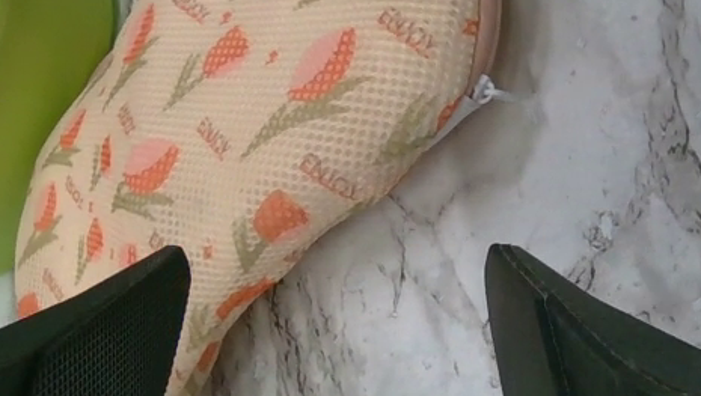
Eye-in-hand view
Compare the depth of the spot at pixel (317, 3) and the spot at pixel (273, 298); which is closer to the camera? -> the spot at pixel (317, 3)
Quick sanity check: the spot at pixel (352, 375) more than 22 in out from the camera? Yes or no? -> no
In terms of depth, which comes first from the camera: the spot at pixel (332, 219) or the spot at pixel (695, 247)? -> the spot at pixel (695, 247)
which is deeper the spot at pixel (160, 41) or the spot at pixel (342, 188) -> the spot at pixel (160, 41)
